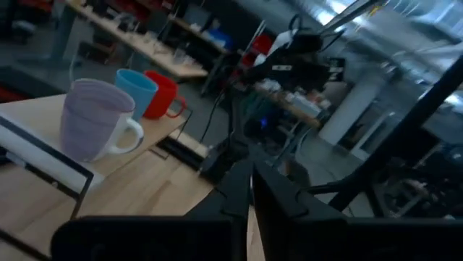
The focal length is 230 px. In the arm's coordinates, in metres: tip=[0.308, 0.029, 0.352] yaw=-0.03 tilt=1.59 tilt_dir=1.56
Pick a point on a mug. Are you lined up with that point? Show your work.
Mug: pixel (94, 120)
Where the gripper would land if it went straight down: below the image
Gap right in the image: about -0.153 m
Gap up in the image: about 0.203 m
Image right, in the arm's axes = (cos(yaw), sin(yaw)) = (cos(-0.03), sin(-0.03)) = (1.000, -0.030)
Image up, in the arm's axes = (-sin(yaw), cos(yaw)) = (0.030, 1.000)
Move = gap right * image right + gap up * image up = -0.153 * (1.000, -0.030) + 0.203 * (0.030, 1.000) = (-0.147, 0.208) m
Goal = tip + move = (0.308, 0.029) + (-0.147, 0.208) = (0.161, 0.237) m
Distance to move = sqrt((-0.147)^2 + 0.208^2) = 0.255 m
Lined up (within 0.02 m)? 0.255 >= 0.02, so no
